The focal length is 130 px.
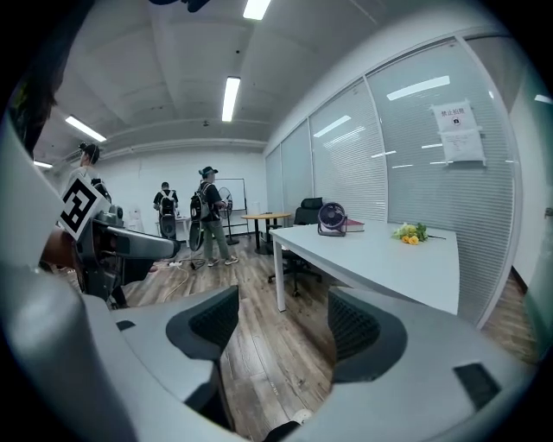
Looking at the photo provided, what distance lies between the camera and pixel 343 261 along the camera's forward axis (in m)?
0.405

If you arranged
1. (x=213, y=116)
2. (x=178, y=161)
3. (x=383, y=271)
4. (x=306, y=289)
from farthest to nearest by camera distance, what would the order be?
(x=178, y=161) > (x=213, y=116) > (x=306, y=289) > (x=383, y=271)

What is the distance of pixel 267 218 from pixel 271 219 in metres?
1.053

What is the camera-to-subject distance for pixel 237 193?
3.593 m

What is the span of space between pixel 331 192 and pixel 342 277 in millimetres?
1500

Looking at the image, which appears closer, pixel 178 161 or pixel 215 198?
pixel 215 198

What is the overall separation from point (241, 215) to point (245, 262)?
1.998m

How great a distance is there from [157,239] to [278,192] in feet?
10.426

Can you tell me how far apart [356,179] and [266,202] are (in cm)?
303.0

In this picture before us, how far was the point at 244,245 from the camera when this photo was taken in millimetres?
3159

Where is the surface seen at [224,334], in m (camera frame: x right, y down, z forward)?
(-0.037, 0.074, 0.069)

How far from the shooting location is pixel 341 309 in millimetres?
69

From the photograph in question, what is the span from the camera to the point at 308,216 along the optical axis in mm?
1799

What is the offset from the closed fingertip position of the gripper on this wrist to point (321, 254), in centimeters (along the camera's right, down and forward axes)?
(17.1, 6.0, 37.5)

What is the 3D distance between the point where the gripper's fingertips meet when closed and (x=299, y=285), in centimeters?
157.1

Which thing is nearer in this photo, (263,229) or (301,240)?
(301,240)

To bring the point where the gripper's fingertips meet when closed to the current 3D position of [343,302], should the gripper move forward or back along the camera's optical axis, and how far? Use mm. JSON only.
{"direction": "back", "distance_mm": 39}

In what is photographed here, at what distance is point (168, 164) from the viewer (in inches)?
114.43

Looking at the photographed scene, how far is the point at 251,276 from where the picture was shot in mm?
1741

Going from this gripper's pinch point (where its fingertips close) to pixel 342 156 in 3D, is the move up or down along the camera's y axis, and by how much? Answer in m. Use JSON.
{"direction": "up", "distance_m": 0.888}

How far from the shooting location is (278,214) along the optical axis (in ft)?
8.507

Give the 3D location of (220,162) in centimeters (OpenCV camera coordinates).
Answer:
(-172.0, -184.0, 345.6)

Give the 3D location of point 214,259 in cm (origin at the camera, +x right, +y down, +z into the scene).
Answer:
(-121.2, 65.1, 227.5)

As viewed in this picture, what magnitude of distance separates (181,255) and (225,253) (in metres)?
1.292

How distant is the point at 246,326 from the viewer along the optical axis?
91.6 cm

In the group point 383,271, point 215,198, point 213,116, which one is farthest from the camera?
point 213,116
